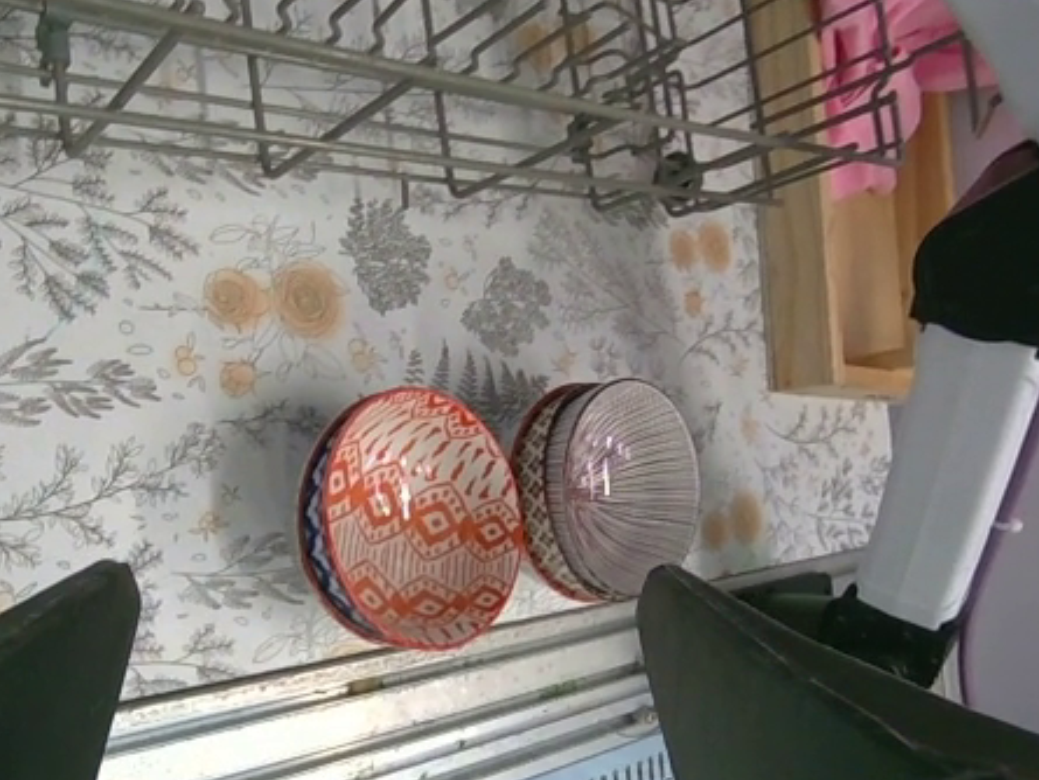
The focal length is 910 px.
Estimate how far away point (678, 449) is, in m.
0.503
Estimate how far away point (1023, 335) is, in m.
0.397
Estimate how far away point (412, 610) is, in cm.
43.0
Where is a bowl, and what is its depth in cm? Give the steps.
Pixel: (419, 486)
Opposite edges: (422, 388), (422, 648)
Size in pixels = 648 - 388 = 260 px
True size ≈ 11.7 cm
Depth = focal length × true size / size in pixels = 910 × 11.7 / 260 = 41.0 cm
